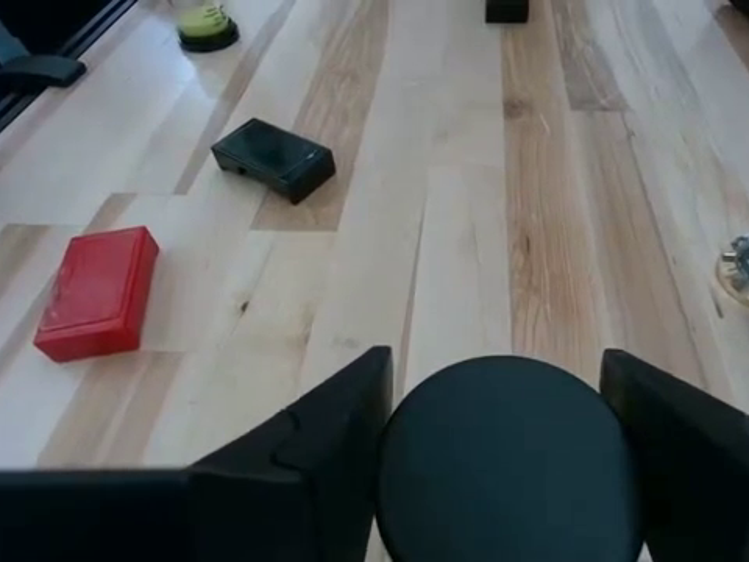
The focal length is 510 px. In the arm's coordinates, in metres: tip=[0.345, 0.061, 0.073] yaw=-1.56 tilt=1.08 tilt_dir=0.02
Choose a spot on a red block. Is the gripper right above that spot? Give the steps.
Red block: at (94, 314)
Where the gripper would land: (486, 506)
Error right in the image: about -0.160 m
Error up in the image: about 0.071 m
Image right, in the arm's axes = (cos(yaw), sin(yaw)) = (cos(-1.56), sin(-1.56)) = (0.011, -1.000)
Image up, in the arm's axes = (-sin(yaw), cos(yaw)) = (1.000, 0.011)
Move = error right * image right + error up * image up = -0.160 * (0.011, -1.000) + 0.071 * (1.000, 0.011) = (0.069, 0.161) m
Target = tip + move = (0.345, 0.061) + (0.069, 0.161) = (0.414, 0.222) m
Length of the move = sqrt(0.069^2 + 0.161^2) = 0.175 m
Lined up (within 0.02 m)? 0.175 >= 0.02, so no
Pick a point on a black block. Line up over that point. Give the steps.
Black block: at (264, 153)
Where the gripper would land: (486, 506)
Error right in the image: about -0.115 m
Error up in the image: about 0.179 m
Image right, in the arm's axes = (cos(yaw), sin(yaw)) = (cos(-1.56), sin(-1.56)) = (0.011, -1.000)
Image up, in the arm's axes = (-sin(yaw), cos(yaw)) = (1.000, 0.011)
Move = error right * image right + error up * image up = -0.115 * (0.011, -1.000) + 0.179 * (1.000, 0.011) = (0.178, 0.117) m
Target = tip + move = (0.345, 0.061) + (0.178, 0.117) = (0.523, 0.178) m
Length of the move = sqrt(0.178^2 + 0.117^2) = 0.213 m
Already lined up (within 0.02 m)? 0.213 >= 0.02, so no
